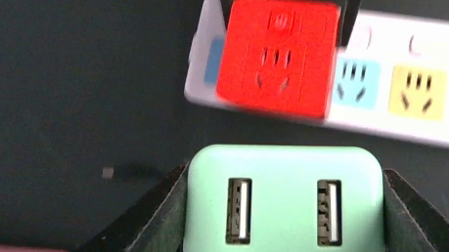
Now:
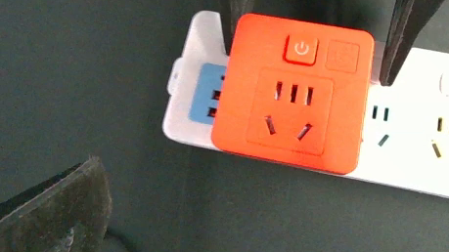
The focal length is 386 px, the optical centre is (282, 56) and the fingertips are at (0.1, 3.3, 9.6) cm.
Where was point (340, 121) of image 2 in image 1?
[312, 76]
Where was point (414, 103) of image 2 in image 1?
[386, 62]
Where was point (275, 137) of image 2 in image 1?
[263, 91]
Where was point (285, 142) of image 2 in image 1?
[270, 94]
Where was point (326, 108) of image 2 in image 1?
[301, 67]
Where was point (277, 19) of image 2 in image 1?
out of view
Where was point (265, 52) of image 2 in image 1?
[253, 25]
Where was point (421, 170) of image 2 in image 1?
[391, 118]
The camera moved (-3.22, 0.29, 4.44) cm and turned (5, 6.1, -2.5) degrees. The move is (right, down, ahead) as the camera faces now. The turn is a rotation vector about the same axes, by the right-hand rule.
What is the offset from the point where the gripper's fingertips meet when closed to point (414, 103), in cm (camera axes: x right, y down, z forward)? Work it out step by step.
Match in image 1: (386, 62)
Lens distortion: small
Without the rotation = (386, 62) rotated by (-5, -6.1, 2.5) degrees = (342, 99)
Shift in x = 342 - 414 = -72 px
Pixels from centre = 342 - 282 = 60 px
Depth = (focal length * move right - pixels from centre * move ahead) / shift = (386 * (-3.22) - 60 * 4.44) / (-72) = (-1242.92 - 266.4) / (-72) = -1509.32 / (-72) = 21.0 cm
Right of the camera = (x - centre x) * depth / focal length = (414 - 282) * 21.0 / 386 = 7.2 cm
Down from the camera = (y - centre y) * depth / focal length = (103 - 56) * 21.0 / 386 = 2.6 cm
Offset = (right, down, depth) - fingertips = (7.2, 2.6, 21.0) - (0.1, 3.3, 9.6) = (7.1, -0.7, 11.4) cm
Between the fingers? no
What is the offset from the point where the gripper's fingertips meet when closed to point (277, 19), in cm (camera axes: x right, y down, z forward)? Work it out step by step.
Match in image 1: out of view, so can't triangulate
Depth ~ 16.6 cm
Right of the camera = (x - centre x) * depth / focal length = (277 - 282) * 16.6 / 386 = -0.2 cm
Down from the camera = (y - centre y) * depth / focal length = (19 - 56) * 16.6 / 386 = -1.6 cm
Offset = (right, down, depth) - fingertips = (-0.2, -1.6, 16.6) - (0.1, 3.3, 9.6) = (-0.3, -4.9, 7.0) cm
Between the fingers? no
